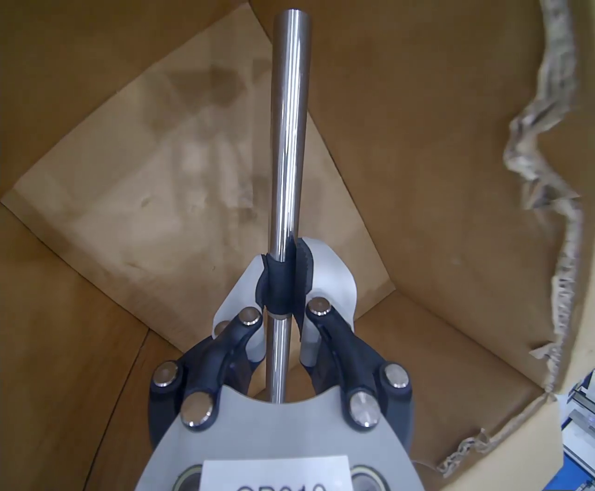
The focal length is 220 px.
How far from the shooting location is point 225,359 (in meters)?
0.072

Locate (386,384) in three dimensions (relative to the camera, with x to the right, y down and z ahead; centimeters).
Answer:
(2.9, 4.4, 6.8)

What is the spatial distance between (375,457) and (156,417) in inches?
2.51

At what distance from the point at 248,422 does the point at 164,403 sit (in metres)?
0.027

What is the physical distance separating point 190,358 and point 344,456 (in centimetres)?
5.4

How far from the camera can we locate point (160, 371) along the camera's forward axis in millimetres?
72

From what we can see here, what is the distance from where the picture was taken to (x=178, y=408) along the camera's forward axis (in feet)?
0.221

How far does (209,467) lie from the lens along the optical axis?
0.180 feet

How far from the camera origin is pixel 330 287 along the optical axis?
0.320 feet

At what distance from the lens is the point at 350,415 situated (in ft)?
0.198

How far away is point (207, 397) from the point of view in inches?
2.51

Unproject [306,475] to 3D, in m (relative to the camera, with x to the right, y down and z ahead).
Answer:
(0.004, 0.058, 0.054)

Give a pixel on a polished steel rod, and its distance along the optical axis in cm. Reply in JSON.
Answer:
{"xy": [287, 140], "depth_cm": 10.4}

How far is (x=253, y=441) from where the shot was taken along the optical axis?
0.060 metres

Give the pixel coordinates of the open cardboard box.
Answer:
(419, 116)
